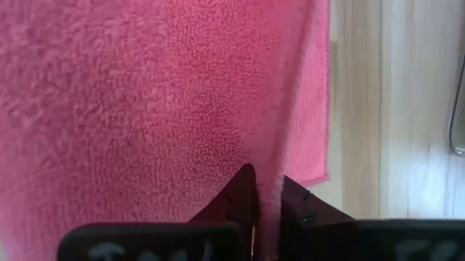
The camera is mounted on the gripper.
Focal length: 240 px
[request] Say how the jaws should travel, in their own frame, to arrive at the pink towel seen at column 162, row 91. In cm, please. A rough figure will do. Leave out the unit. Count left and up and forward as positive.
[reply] [4, 3, 2]
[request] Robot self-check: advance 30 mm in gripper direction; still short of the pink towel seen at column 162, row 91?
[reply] nope
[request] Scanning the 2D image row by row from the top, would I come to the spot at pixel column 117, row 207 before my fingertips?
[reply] nope
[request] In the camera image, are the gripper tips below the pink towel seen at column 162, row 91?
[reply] yep
